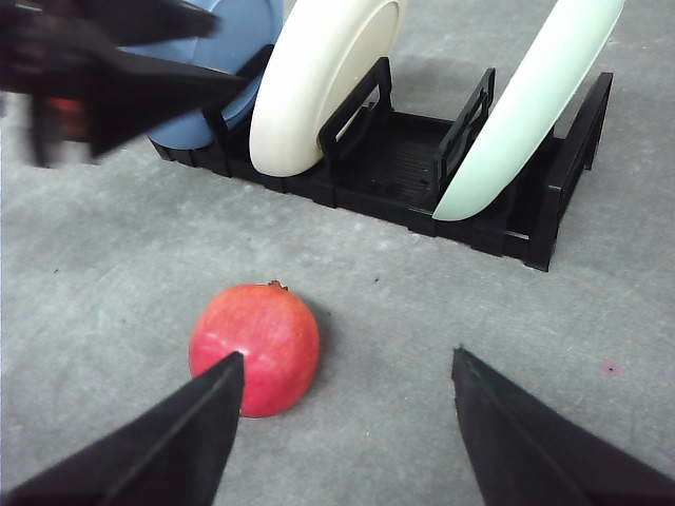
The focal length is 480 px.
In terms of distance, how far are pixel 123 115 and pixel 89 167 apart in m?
0.317

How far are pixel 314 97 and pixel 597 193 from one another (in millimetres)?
221

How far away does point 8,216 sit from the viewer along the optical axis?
504 mm

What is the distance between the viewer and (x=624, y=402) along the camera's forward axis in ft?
0.872

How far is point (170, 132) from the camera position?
414 mm

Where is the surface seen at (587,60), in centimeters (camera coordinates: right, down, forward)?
(11.2, -8.9, 22.4)

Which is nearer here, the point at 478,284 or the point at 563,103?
the point at 563,103

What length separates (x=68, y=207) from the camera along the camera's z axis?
1.614 ft

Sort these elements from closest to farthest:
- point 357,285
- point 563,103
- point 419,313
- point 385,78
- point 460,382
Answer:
1. point 460,382
2. point 563,103
3. point 419,313
4. point 357,285
5. point 385,78

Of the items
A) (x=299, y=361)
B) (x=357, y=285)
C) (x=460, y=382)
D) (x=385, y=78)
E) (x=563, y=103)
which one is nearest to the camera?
(x=460, y=382)

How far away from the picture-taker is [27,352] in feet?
1.257

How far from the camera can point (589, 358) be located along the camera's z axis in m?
0.285

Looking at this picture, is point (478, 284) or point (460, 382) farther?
point (478, 284)

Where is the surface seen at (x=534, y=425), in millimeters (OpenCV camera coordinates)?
(34, 31, 86)

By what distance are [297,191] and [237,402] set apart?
1.055 ft

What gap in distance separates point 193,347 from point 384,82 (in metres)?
0.272

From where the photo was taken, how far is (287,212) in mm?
419

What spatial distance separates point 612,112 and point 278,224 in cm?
30.0

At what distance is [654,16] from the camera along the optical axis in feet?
1.574

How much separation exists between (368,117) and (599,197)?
20.2 cm

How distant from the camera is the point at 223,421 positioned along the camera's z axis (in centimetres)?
10.6

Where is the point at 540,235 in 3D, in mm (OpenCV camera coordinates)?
(123, -10, 305)
